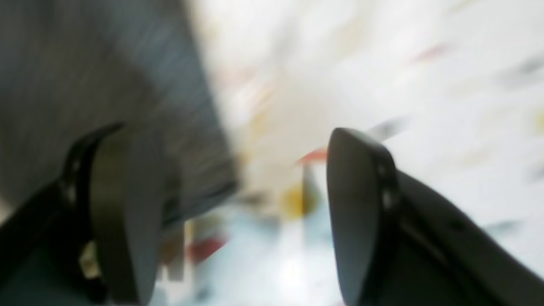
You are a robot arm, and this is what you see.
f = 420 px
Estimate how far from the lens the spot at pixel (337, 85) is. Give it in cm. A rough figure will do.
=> Approximately 16cm.
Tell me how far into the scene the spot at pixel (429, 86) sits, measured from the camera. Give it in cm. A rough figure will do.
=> 16cm or so.
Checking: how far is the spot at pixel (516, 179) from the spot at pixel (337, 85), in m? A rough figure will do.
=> Somewhere around 0.08m.
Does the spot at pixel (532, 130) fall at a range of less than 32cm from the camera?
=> yes
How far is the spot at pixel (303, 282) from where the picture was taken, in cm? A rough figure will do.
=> 16cm, roughly.
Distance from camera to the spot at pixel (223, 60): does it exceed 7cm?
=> yes
